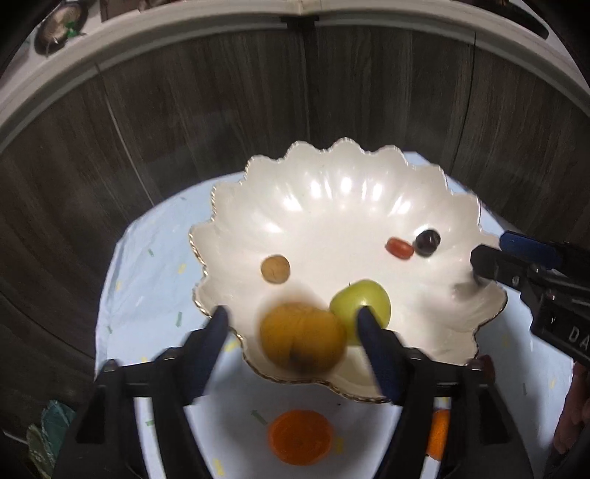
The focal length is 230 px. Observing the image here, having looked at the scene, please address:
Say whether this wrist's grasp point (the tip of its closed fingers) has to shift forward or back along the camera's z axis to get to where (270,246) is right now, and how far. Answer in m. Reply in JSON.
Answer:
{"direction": "forward", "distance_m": 0.110}

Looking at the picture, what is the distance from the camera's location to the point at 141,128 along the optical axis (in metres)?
0.271

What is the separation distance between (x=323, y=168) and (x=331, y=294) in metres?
0.160

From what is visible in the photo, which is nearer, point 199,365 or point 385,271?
point 199,365

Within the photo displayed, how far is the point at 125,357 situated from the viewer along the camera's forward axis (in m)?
0.165

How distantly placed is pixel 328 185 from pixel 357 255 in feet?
0.333

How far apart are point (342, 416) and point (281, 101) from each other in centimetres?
57.2

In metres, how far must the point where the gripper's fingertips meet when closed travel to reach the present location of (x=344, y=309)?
0.041

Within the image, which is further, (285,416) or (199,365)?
(285,416)

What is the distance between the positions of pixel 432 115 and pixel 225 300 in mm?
455

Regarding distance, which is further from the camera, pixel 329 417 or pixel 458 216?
pixel 458 216

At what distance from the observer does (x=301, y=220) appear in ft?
0.869

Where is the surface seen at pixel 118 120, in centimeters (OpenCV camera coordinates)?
(-27.4, -20.4, 23.2)

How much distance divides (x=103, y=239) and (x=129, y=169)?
0.455 feet

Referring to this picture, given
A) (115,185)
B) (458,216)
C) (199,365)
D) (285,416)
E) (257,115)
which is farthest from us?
(257,115)

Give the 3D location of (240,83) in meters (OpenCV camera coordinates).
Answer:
(-0.102, -0.331, 0.352)

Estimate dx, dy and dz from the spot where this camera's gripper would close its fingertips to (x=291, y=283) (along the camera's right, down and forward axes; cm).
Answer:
(0.0, -0.3, 8.1)

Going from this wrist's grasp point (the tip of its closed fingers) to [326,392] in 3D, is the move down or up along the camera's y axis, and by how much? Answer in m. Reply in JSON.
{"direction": "down", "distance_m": 0.077}

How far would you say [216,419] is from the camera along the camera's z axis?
13.8 cm

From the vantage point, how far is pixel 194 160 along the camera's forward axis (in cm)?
38.4

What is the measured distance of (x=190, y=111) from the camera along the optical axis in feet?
1.046

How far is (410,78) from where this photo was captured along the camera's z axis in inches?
11.38

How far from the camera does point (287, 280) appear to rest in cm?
21.4

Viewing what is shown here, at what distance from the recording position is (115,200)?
0.300 m

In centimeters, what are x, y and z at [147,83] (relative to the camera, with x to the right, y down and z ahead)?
(-23.1, -26.8, 23.1)

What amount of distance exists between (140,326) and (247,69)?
47.3cm

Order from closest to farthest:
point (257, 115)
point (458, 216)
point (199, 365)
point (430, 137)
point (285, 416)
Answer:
point (199, 365), point (285, 416), point (458, 216), point (430, 137), point (257, 115)
